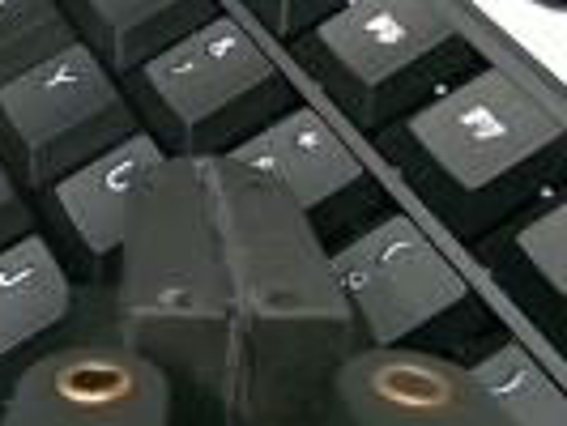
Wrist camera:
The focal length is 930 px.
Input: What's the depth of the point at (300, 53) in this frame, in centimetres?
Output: 13.0 centimetres
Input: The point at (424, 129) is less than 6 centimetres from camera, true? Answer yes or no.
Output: no
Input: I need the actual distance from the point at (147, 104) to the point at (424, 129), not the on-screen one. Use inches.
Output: 1.5 inches
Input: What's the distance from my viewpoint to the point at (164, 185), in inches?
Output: 3.6 inches
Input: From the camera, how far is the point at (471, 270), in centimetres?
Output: 11.4 centimetres
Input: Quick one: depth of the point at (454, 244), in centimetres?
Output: 11.5 centimetres
